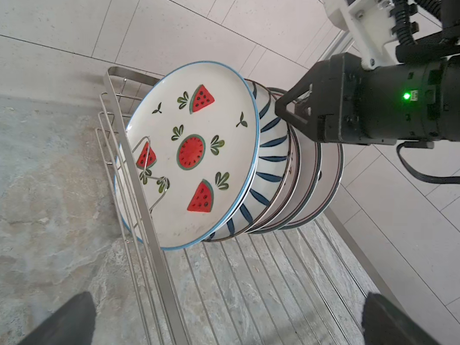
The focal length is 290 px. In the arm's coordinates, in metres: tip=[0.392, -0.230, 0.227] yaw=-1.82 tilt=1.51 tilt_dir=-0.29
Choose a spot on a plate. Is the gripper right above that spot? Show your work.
Plate: pixel (194, 144)
Where the gripper would land: below the picture
Offset right in the picture: about 0.012 m
Offset up in the picture: about 0.232 m
Picture right, in the arm's axes = (cos(yaw), sin(yaw)) = (cos(-1.82), sin(-1.82)) = (-0.247, -0.969)
Picture up, in the arm's axes = (-sin(yaw), cos(yaw)) = (0.969, -0.247)
Move = offset right * picture right + offset up * picture up = 0.012 * (-0.247, -0.969) + 0.232 * (0.969, -0.247) = (0.222, -0.069) m
Target = tip + move = (0.392, -0.230) + (0.222, -0.069) = (0.614, -0.299) m
Distance to move = sqrt(0.222^2 + (-0.069)^2) = 0.232 m
Lined up (within 0.02 m)? 0.232 >= 0.02, so no
